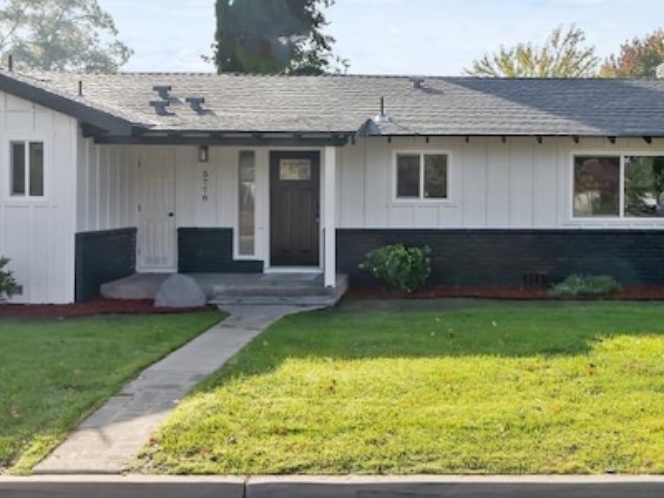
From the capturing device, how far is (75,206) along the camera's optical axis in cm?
1437

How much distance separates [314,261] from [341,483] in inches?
440

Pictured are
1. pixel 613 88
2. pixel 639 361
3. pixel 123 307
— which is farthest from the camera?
pixel 613 88

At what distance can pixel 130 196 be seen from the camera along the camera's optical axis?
17.0 meters

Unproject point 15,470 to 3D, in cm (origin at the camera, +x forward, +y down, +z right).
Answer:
(637, 140, -198)

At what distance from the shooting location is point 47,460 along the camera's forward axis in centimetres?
654

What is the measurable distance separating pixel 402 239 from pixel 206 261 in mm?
3483

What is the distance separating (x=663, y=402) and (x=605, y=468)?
5.78 ft

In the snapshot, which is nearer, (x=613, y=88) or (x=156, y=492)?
(x=156, y=492)

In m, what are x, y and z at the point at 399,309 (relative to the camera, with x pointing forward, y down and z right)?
(13.71, 0.88, 1.01)

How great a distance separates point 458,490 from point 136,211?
1231 cm

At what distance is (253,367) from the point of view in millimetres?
9300

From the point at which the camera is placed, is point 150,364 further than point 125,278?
No

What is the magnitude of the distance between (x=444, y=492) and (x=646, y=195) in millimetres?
11756

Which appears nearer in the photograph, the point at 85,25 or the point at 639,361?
the point at 639,361

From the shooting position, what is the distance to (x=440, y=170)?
54.0 ft

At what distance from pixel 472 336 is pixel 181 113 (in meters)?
7.86

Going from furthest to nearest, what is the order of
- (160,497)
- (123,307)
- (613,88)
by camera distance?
(613,88), (123,307), (160,497)

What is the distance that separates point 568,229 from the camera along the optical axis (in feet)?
53.1

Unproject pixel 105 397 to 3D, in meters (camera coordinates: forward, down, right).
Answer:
(8.28, 1.24, -1.87)

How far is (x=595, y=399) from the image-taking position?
24.8ft

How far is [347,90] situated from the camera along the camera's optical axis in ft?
61.3

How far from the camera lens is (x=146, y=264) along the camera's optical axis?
1728 cm
